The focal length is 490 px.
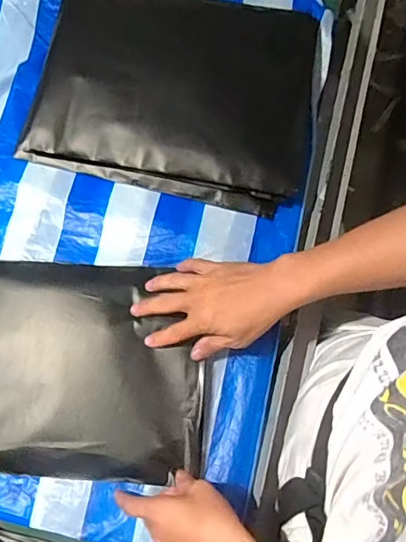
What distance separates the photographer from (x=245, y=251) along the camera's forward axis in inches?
24.18

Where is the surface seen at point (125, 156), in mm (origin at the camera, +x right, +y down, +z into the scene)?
(-95, -138, 611)

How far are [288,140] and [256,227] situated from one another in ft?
0.369

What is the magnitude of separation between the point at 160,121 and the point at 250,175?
12.9 centimetres

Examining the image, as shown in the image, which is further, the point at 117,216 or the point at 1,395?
the point at 117,216

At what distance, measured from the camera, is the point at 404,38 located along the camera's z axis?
175.5cm

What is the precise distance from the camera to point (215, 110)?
2.042ft

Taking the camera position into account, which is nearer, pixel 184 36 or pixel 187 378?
pixel 187 378

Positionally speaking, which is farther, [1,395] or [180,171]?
[180,171]

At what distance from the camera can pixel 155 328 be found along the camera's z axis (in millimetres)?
570

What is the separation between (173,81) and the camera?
622 millimetres

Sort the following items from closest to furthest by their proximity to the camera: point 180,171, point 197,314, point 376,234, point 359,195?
point 376,234
point 197,314
point 180,171
point 359,195

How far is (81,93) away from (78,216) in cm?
15.3

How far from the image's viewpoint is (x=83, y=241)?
24.35 inches

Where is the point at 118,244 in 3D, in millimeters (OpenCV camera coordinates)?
(-106, -32, 615)

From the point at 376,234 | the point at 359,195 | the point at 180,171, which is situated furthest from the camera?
the point at 359,195

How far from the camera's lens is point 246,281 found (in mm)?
515

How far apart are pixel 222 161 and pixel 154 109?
107 millimetres

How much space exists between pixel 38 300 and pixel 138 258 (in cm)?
13.0

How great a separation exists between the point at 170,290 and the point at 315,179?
230mm

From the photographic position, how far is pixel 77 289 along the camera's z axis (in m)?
0.585

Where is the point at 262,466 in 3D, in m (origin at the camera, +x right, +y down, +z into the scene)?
(0.068, 0.223, 0.550)

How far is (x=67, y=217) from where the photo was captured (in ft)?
2.053
